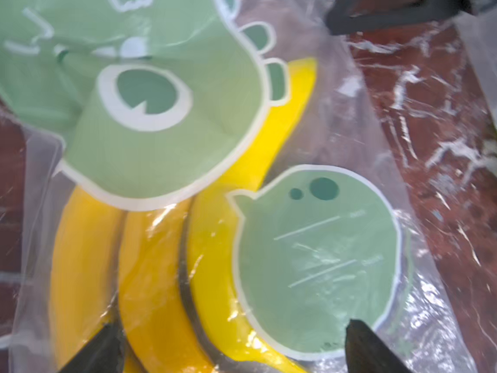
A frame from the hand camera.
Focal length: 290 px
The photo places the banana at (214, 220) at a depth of 161 mm.
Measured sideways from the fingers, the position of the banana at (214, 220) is 11 mm to the left.
